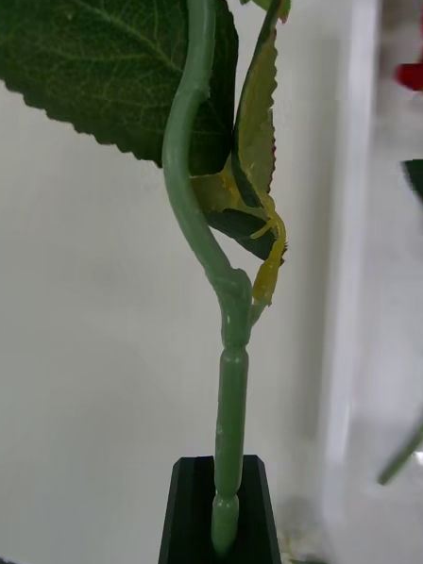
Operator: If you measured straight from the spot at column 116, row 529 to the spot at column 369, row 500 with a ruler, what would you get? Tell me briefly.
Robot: About 23.1 cm.
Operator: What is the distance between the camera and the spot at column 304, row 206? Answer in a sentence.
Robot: It's about 25.0 cm away.
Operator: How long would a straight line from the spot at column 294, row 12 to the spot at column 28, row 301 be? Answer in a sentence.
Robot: I get 30.3 cm.
